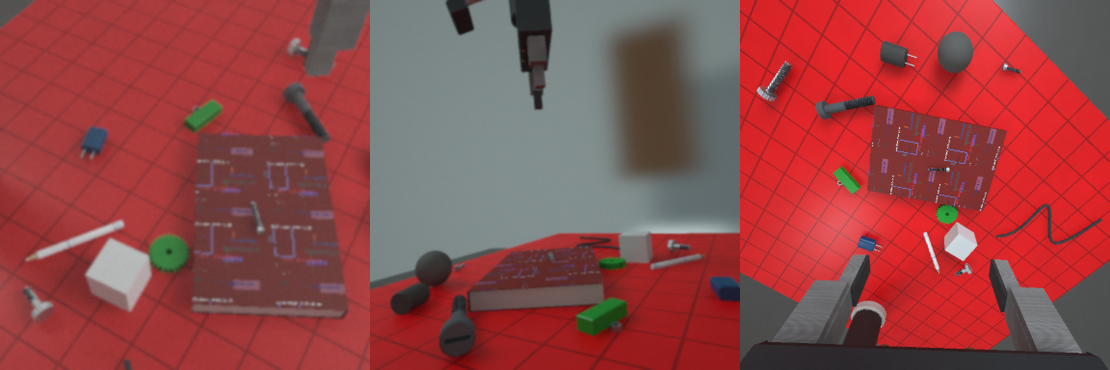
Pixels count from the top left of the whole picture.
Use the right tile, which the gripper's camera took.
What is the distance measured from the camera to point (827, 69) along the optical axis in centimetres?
38.5

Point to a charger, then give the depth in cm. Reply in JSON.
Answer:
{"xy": [894, 54], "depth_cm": 34.5}

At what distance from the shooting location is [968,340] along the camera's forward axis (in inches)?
23.78

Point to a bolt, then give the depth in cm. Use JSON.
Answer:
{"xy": [828, 109], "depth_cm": 38.6}

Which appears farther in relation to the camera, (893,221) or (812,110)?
(893,221)

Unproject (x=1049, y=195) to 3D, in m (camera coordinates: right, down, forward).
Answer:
(0.262, 0.022, 0.441)

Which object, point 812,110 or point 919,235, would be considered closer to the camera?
point 812,110

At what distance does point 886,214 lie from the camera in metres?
0.48

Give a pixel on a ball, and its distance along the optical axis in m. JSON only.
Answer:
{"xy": [955, 52], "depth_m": 0.314}

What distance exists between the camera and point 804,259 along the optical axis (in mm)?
534

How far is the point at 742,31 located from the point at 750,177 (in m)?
0.27

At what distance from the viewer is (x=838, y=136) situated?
42.4 cm

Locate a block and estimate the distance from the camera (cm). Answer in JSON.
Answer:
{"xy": [960, 241], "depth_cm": 43.5}

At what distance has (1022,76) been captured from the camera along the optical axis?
14.51 inches

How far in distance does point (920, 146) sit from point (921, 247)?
0.800 feet

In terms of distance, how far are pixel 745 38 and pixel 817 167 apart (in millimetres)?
241

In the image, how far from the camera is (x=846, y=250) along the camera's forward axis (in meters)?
0.52

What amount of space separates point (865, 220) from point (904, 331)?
1.182ft

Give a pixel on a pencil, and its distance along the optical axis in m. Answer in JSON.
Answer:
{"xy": [930, 252], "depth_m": 0.496}

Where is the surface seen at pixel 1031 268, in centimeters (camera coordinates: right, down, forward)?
(25.9, 20.3, 50.7)

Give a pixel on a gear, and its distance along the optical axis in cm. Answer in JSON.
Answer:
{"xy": [944, 216], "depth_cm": 46.0}

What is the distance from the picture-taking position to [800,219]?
494 mm
